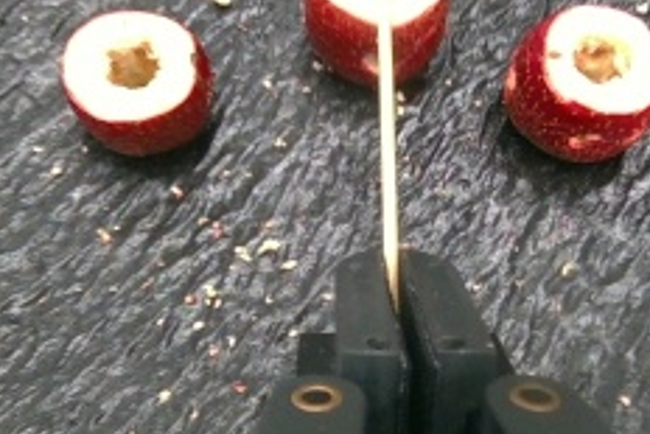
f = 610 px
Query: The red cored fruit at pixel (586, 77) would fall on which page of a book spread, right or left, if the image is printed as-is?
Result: Right
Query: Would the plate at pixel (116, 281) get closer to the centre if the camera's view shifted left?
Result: Yes
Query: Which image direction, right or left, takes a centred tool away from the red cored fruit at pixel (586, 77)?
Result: Left
